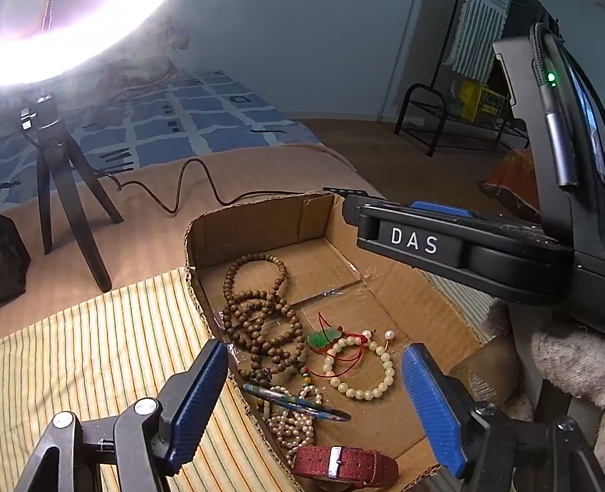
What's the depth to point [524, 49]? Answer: 7.1 centimeters
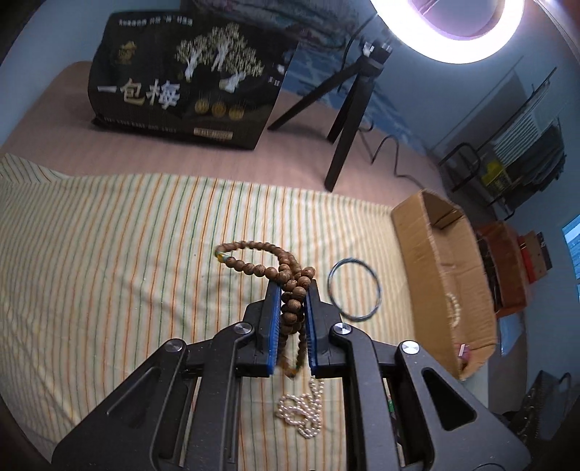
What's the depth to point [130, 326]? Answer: 12.6 centimeters
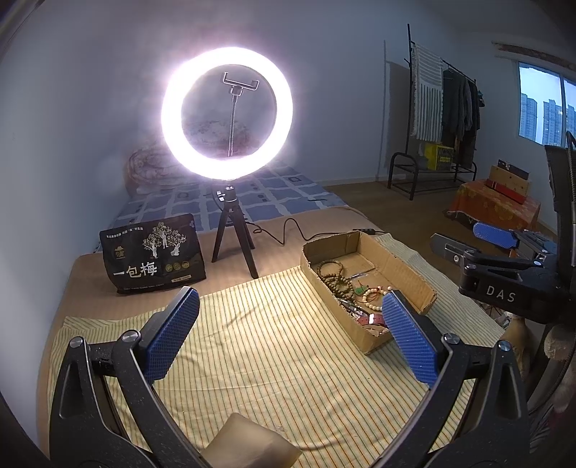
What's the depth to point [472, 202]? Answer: 121.5 centimeters
